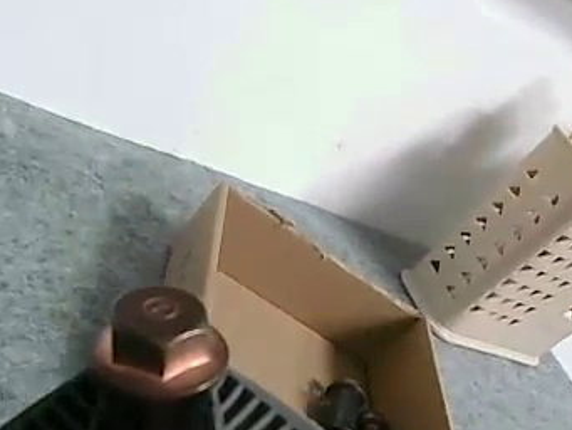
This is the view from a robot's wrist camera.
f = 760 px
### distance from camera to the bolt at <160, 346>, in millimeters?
110

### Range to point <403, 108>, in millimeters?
564

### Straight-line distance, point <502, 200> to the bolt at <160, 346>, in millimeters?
487

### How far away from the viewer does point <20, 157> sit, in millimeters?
393

